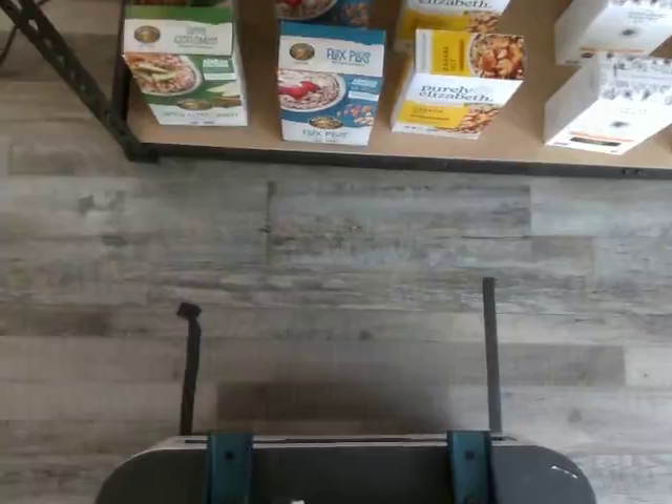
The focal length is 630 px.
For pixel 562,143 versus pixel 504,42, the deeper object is pixel 562,143.
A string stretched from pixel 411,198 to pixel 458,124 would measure 0.160 m.
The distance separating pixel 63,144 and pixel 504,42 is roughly 0.679 m.
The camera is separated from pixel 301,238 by 0.994 m.
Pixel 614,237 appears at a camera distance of 1.021 m.
